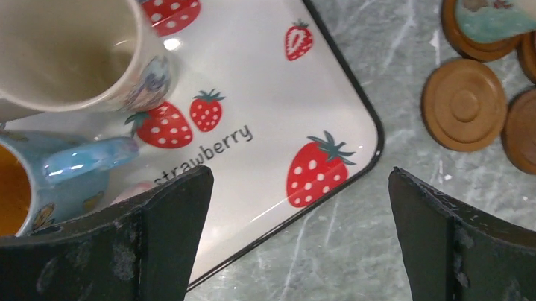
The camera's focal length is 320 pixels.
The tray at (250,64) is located 217 millimetres from the end effector's fingertips.
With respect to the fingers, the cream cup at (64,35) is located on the left.
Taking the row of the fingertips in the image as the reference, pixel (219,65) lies above it.
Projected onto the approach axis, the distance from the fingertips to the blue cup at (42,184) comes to 21 millimetres.
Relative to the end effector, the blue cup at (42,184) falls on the left.
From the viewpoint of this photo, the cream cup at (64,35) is 224 millimetres away.
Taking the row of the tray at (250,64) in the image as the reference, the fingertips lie below it.
